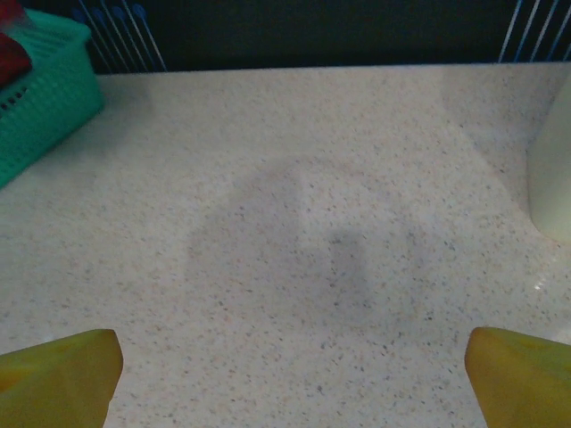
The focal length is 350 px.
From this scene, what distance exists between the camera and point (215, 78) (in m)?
0.524

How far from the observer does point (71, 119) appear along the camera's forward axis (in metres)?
0.489

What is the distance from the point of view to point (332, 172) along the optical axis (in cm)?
37.9

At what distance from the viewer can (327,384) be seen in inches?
10.24

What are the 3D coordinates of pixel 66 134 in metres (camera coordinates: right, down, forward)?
(-0.314, -0.119, 0.493)

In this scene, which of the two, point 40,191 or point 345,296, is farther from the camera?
point 40,191

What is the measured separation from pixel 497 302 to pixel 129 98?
1.785ft

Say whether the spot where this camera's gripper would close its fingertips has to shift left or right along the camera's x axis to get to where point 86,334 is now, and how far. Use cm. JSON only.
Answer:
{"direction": "left", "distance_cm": 5.1}

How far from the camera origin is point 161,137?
46.4cm

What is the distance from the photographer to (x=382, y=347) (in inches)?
10.58

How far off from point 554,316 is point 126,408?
0.338 meters

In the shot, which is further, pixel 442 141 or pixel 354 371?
pixel 442 141

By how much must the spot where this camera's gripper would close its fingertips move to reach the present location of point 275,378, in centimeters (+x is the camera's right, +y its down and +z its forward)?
(-1.0, 9.0, 17.6)

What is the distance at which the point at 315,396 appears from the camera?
0.257 meters

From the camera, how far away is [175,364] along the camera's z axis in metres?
0.287

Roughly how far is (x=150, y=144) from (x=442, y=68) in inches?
15.58

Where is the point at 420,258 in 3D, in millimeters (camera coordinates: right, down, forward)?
(117, 36, 306)

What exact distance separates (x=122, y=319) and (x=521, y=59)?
561mm

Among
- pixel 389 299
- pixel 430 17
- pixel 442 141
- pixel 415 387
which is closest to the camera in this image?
pixel 415 387

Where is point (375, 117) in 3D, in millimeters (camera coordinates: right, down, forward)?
(106, -121, 419)

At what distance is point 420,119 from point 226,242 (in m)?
0.263

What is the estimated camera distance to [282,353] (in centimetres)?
27.9

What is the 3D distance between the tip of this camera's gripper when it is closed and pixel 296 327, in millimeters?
204

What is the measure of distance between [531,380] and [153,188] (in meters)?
0.404

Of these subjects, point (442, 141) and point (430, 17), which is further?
point (430, 17)

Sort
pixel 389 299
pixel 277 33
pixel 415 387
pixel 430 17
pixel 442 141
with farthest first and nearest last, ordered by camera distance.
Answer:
1. pixel 277 33
2. pixel 430 17
3. pixel 442 141
4. pixel 389 299
5. pixel 415 387

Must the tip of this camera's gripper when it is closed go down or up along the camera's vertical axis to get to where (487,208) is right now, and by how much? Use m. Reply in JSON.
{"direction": "up", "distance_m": 0.043}
